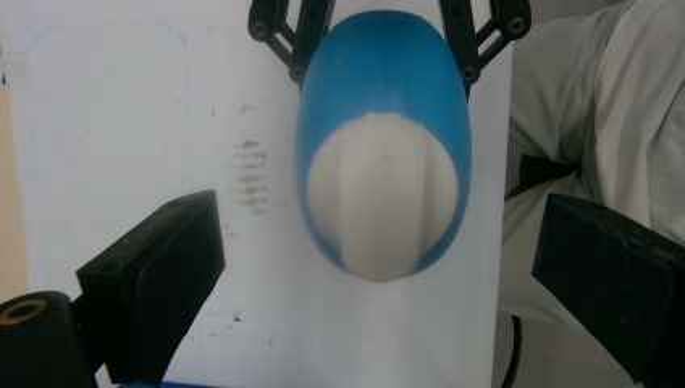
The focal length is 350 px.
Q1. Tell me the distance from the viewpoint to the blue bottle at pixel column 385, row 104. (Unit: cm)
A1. 8.6

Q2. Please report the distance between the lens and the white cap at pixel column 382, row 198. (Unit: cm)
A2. 7.2

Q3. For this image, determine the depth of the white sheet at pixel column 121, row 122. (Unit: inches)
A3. 13.9

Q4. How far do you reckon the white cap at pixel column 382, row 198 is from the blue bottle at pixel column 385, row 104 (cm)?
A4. 2.7

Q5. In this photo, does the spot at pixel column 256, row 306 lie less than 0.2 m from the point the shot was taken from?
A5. No.

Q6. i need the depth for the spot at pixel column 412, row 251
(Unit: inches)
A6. 3.1

